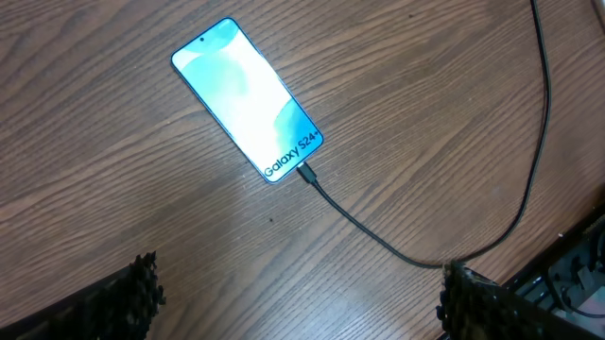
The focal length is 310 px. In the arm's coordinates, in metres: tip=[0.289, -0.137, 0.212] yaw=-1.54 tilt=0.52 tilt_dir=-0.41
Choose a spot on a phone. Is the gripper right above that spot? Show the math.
Phone: pixel (221, 65)
Going straight down, the gripper lands at: (249, 206)
Error right in the picture ≈ -0.030 m
Error up in the picture ≈ 0.138 m
Picture right, in the arm's axes = (cos(yaw), sin(yaw)) = (cos(-1.54), sin(-1.54)) = (0.031, -1.000)
Picture up, in the arm's axes = (-sin(yaw), cos(yaw)) = (1.000, 0.031)
Move = error right × picture right + error up × picture up = -0.030 × (0.031, -1.000) + 0.138 × (1.000, 0.031) = (0.137, 0.034) m
Goal = tip + move = (0.289, -0.137) + (0.137, 0.034) = (0.426, -0.103) m
Distance to move = √(0.137² + 0.034²) = 0.141 m
Lined up (within 0.02 m)? 0.141 ≥ 0.02, so no
